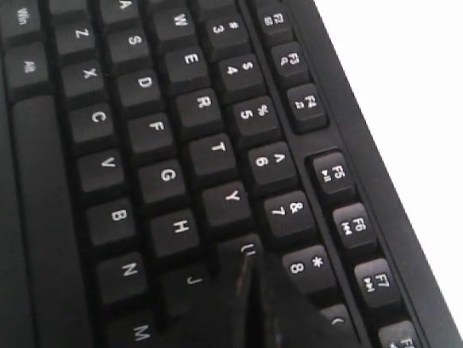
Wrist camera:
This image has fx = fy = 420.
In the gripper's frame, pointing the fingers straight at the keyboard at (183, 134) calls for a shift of 2.4 centimeters to the left and 3.9 centimeters up.
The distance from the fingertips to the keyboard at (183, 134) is 6.6 centimeters.
